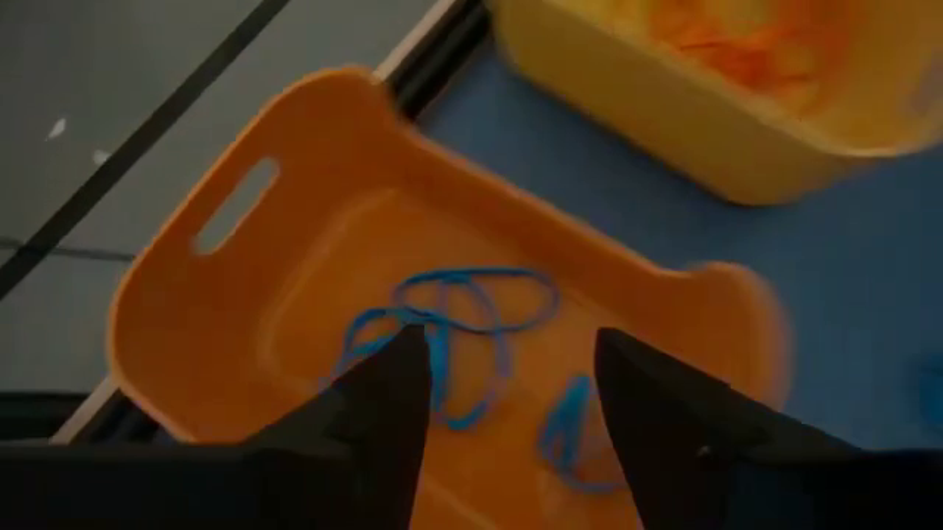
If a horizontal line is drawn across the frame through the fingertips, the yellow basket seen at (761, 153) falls above it.
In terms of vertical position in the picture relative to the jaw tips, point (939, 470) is further down.
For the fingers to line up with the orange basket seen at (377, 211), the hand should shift 62 mm to the left.
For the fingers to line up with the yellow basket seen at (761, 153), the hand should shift 106 mm to the right.
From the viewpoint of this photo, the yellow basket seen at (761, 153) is 193 mm away.
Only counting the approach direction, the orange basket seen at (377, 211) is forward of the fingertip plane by 151 mm.
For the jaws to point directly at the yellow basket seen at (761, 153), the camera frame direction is up.
